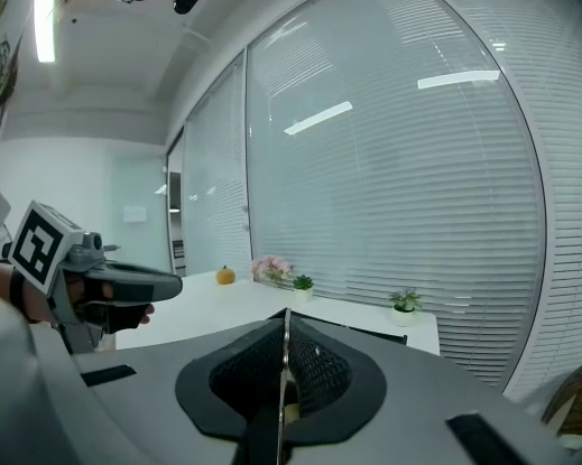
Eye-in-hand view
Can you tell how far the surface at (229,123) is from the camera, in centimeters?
It's about 96.8 cm away.
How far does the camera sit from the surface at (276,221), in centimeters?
72.0 cm from the camera.
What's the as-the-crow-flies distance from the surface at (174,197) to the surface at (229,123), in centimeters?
My estimate is 218.6 cm.
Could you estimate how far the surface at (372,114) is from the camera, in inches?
I'd estimate 17.2 in.
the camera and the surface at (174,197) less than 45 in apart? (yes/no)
No.
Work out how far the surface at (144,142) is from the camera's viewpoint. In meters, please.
2.072 m or so.
